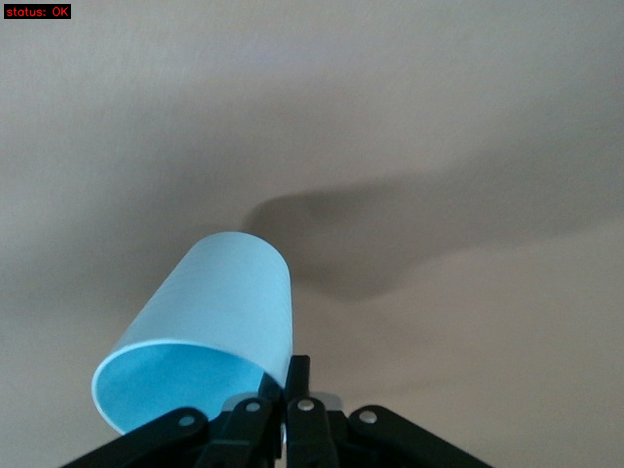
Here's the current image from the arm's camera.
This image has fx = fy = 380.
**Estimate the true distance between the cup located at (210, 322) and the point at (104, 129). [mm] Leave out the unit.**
139

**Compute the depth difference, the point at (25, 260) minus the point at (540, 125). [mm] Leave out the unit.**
60

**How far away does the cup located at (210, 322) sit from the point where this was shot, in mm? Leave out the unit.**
132

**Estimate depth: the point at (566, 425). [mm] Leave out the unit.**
298

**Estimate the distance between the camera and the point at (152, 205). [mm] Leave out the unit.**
226

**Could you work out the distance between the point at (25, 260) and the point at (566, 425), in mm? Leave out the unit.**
421

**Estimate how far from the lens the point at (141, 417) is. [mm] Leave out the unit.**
157

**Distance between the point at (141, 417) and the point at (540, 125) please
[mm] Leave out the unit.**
233

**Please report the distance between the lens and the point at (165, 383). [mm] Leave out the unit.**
174

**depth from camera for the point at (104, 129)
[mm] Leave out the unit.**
206

